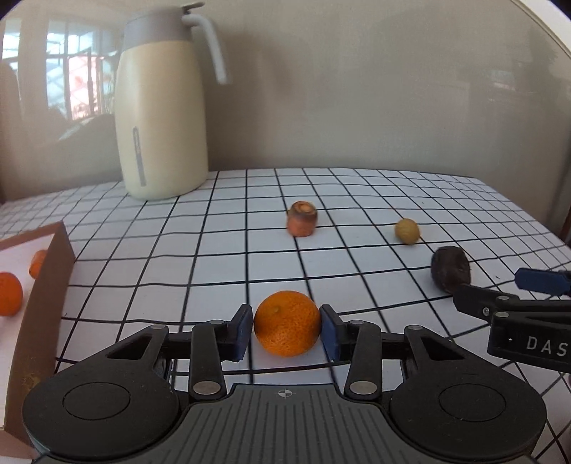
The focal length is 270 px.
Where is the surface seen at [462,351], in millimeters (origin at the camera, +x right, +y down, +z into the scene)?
(59, 35, 71)

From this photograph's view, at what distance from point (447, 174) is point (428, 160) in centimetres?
5.1

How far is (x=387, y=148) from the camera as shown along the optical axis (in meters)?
0.471

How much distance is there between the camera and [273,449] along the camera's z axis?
0.042 metres

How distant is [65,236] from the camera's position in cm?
19.8

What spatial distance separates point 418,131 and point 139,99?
49.2 cm

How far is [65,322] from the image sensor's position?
15.3 centimetres

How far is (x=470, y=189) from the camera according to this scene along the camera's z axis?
0.423 m

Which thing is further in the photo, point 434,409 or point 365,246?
point 365,246

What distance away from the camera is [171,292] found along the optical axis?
0.635 ft

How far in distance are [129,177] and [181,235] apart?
0.469ft

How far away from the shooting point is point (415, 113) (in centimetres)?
43.4

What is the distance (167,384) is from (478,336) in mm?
205

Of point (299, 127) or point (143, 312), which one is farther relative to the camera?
point (299, 127)

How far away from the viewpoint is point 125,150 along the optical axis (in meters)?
0.289

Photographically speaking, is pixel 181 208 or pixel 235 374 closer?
pixel 235 374

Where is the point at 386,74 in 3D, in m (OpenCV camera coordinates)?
(0.184, -0.314, 0.390)
